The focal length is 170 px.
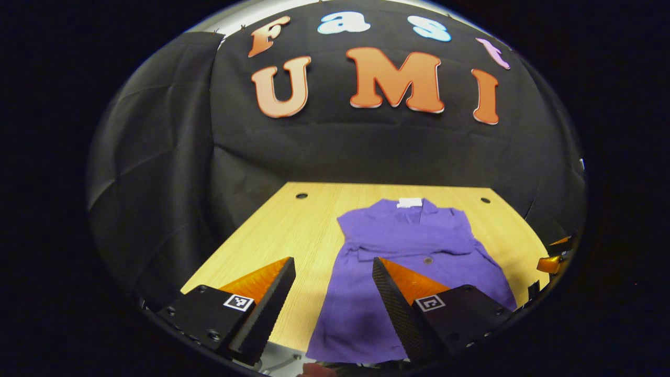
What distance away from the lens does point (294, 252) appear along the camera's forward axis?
0.39 meters

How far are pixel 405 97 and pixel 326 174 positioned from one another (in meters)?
0.53

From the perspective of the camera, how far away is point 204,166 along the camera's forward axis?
0.69 m

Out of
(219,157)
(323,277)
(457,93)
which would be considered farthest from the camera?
(219,157)

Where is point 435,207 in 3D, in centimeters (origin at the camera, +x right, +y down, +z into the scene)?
(36.3, 6.4, 53.2)

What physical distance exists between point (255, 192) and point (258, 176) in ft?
0.34

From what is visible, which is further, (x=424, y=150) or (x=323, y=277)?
(x=424, y=150)

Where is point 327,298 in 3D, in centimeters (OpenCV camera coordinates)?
(-1.6, 22.7, 25.7)

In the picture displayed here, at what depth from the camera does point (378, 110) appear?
554 millimetres

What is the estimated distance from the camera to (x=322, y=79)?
51.7 centimetres

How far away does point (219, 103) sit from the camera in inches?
24.99

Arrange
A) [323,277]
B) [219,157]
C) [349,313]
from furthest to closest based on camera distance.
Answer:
[219,157], [323,277], [349,313]

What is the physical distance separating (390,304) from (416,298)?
2.2 centimetres

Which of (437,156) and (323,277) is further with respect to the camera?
(437,156)

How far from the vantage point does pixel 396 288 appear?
0.09 meters

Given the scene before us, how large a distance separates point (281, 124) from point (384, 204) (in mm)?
586

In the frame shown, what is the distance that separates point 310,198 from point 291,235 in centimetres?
24.8

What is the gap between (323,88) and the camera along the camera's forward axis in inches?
21.28

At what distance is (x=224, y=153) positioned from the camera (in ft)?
2.59

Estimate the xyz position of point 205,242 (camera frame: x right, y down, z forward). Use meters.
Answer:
(-0.707, 0.309, 0.670)

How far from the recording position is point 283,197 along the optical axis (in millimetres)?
694

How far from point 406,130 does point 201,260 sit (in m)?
1.21

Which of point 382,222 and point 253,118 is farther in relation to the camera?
point 253,118
